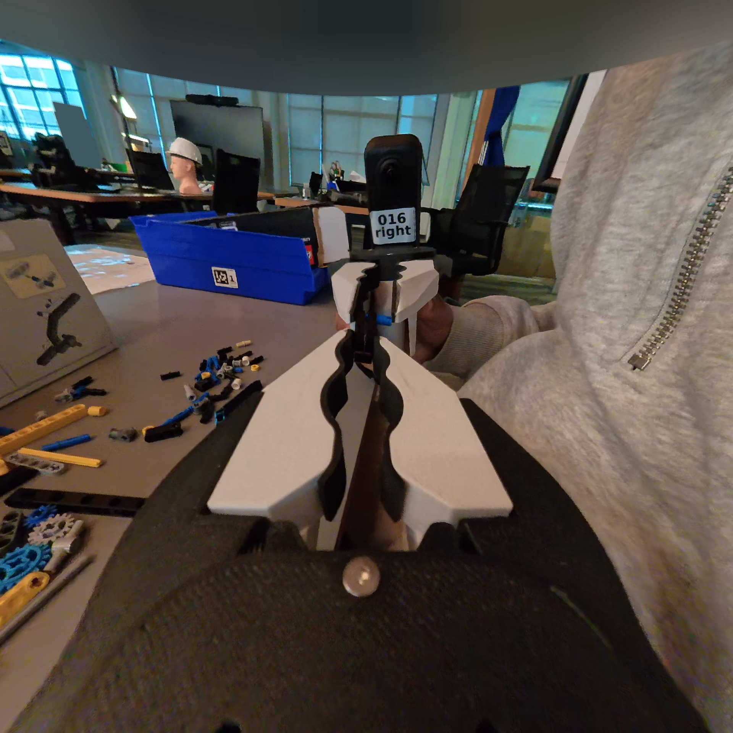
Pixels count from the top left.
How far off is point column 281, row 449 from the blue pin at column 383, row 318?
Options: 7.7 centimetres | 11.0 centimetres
11.0 centimetres
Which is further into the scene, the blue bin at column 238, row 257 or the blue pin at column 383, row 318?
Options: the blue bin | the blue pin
the blue bin
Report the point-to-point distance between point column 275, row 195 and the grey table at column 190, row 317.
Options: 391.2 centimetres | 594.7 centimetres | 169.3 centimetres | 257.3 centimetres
391.2 centimetres
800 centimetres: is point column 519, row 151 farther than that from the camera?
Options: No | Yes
No
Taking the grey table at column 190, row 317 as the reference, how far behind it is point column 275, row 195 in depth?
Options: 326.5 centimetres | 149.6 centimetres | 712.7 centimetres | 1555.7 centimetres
326.5 centimetres
